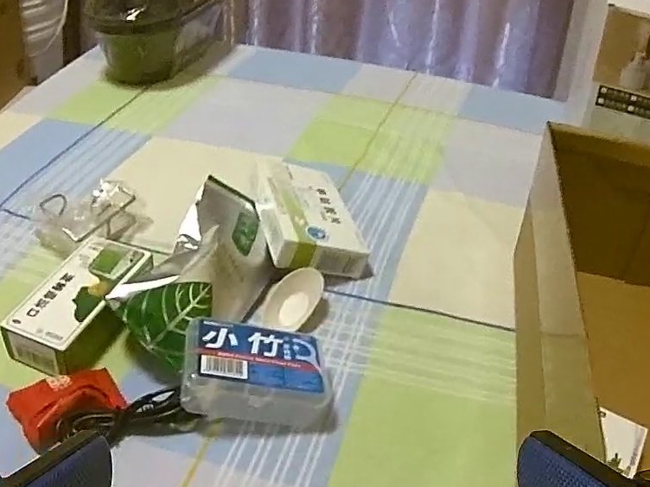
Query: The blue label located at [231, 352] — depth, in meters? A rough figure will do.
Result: 0.37 meters
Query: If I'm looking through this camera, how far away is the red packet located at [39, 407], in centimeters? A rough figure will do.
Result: 36 centimeters
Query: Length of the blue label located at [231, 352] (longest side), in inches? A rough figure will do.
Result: 3 inches
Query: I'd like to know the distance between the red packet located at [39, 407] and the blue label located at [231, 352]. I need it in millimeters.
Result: 121 millimeters
